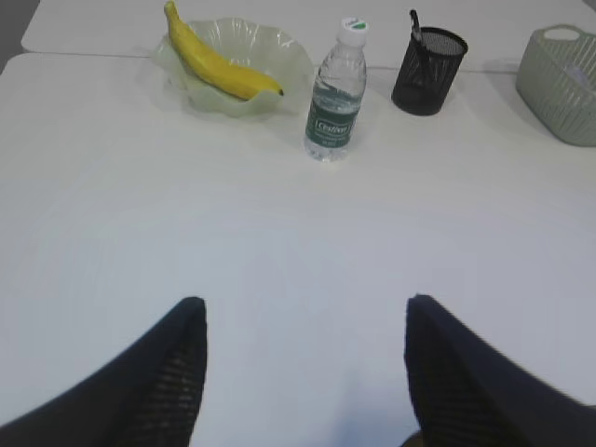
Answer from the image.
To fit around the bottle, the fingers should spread 2in.
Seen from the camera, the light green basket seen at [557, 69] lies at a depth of 27in.
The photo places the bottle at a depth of 20in.
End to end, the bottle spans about 7in.
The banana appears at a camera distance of 25in.
